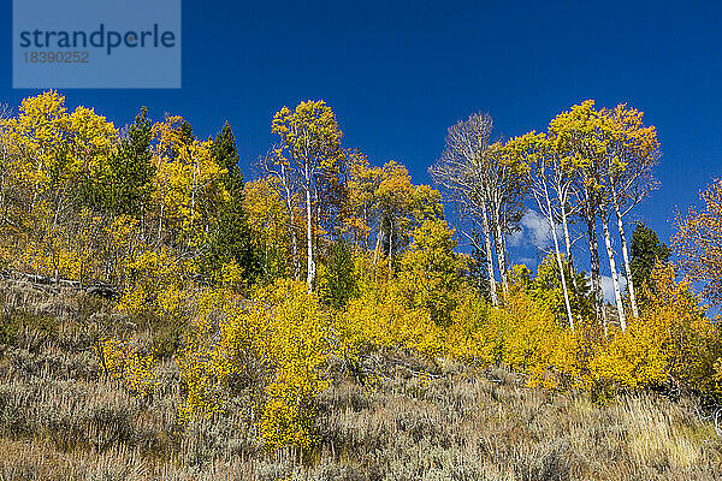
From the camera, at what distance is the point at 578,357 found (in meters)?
11.4

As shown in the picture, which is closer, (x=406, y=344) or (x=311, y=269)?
(x=406, y=344)

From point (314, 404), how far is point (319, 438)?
5.37ft

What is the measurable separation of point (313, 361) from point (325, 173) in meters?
13.9

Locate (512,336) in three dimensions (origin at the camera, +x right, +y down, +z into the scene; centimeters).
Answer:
(516, 327, 1442)

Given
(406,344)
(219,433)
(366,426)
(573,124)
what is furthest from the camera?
(573,124)

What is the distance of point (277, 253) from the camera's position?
21.2 m

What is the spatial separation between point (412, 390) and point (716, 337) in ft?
22.7

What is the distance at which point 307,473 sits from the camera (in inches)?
205

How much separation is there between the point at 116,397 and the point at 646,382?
10.9 meters

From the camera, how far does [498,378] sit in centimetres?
1302

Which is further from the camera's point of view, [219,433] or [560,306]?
[560,306]

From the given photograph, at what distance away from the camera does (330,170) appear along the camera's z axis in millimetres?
19500

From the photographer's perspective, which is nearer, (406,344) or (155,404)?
(155,404)

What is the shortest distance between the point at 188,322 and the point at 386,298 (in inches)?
332

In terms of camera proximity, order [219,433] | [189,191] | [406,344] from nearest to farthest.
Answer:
1. [219,433]
2. [406,344]
3. [189,191]

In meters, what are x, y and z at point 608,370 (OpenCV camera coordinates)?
(5.88, 3.10, 10.03)

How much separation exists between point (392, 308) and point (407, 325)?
1745mm

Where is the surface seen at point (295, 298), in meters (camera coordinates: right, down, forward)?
(-1.39, 1.24, 8.98)

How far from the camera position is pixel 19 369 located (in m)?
7.12

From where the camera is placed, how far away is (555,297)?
75.4ft

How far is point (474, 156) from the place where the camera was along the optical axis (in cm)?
2341

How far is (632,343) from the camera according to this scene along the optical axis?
996cm
